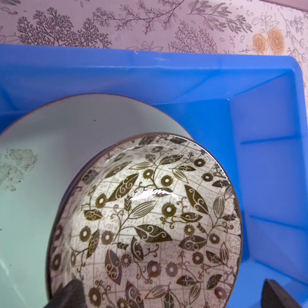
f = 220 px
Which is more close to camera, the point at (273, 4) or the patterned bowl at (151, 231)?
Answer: The patterned bowl at (151, 231).
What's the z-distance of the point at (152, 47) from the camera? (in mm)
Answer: 263 millimeters.
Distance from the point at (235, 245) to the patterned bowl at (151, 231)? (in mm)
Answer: 59 millimeters.
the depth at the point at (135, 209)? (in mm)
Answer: 155 millimeters.
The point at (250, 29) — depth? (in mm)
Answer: 327 millimeters.
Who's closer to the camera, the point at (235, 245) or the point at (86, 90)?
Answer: The point at (235, 245).
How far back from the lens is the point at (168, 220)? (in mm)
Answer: 160 millimeters.
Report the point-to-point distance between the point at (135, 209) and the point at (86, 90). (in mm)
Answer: 91 millimeters.
